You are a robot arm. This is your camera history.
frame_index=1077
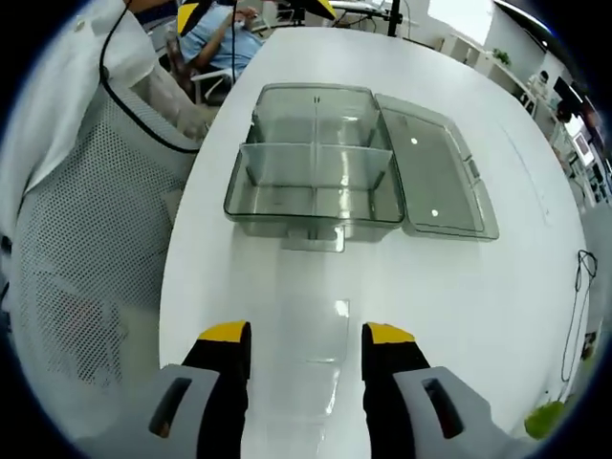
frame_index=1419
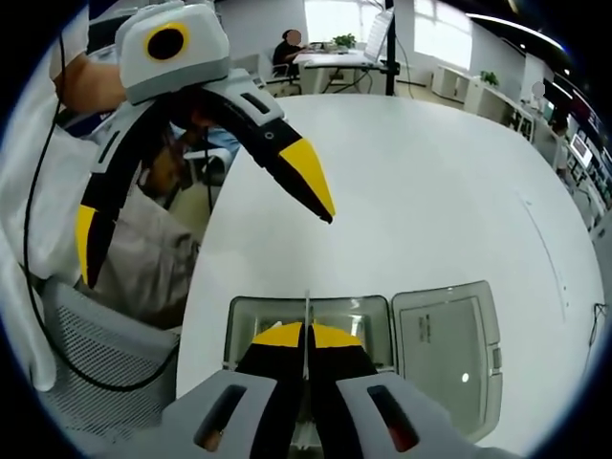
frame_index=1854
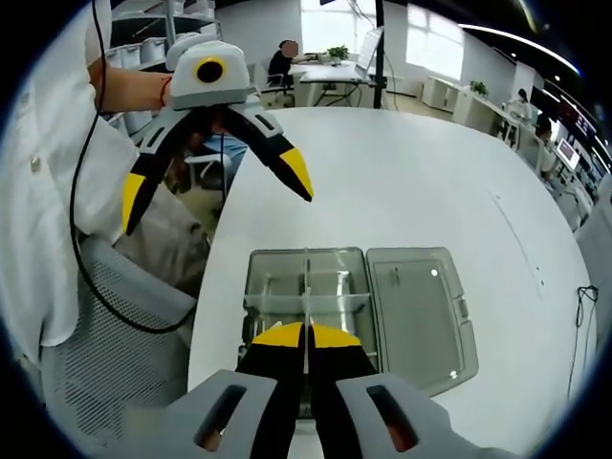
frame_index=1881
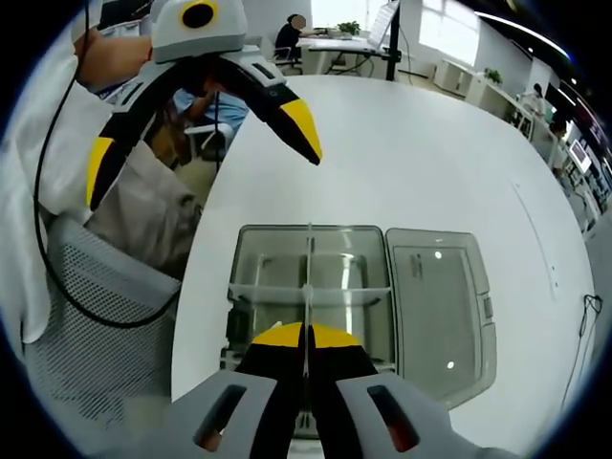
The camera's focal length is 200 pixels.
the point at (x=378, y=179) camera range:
24.5 cm.
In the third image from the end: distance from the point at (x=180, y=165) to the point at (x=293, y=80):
323.5 cm.
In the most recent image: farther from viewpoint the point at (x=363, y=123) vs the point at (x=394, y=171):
The point at (x=363, y=123).
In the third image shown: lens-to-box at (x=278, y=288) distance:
22.3 cm.
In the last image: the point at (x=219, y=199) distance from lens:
24.0 cm.
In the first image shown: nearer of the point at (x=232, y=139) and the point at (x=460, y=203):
The point at (x=460, y=203).
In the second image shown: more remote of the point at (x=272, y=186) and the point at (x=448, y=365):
The point at (x=272, y=186).
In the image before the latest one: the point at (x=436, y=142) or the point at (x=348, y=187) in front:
The point at (x=348, y=187).
